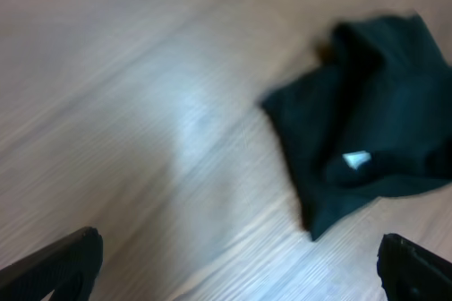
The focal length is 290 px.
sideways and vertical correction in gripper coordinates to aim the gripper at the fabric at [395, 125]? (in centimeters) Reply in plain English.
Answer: To center the fabric at [395, 125] on the tool axis, the gripper moves 13.7 centimeters right and 3.0 centimeters down.
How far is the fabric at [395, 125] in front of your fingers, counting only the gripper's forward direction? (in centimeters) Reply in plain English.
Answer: The axial distance from the jaws to the fabric at [395, 125] is 16.8 centimeters.
